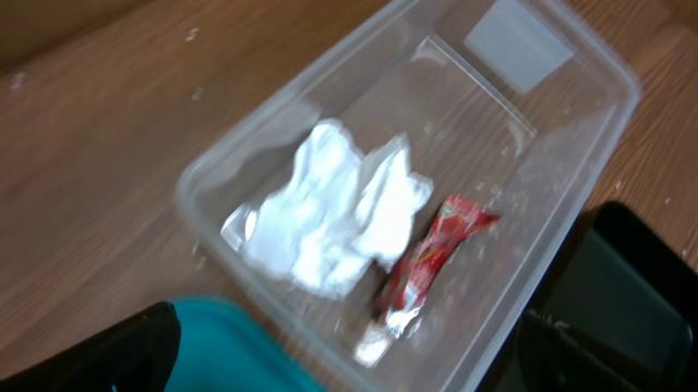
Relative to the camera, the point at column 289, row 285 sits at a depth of 27 centimetres.
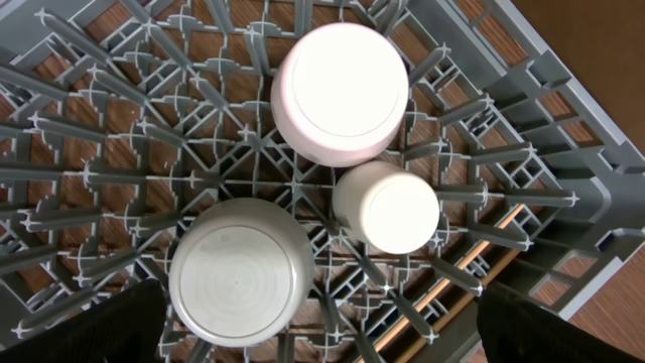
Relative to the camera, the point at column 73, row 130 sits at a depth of 26 centimetres.
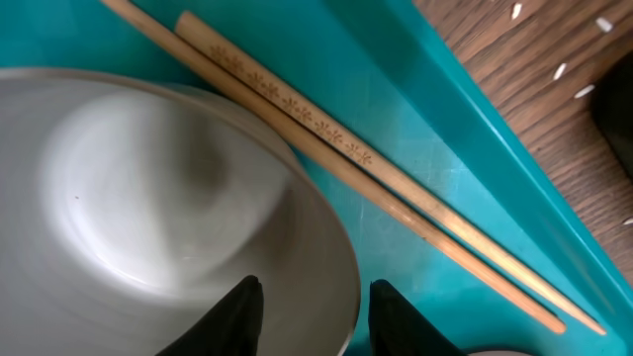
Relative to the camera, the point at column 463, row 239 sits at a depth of 14 centimetres.
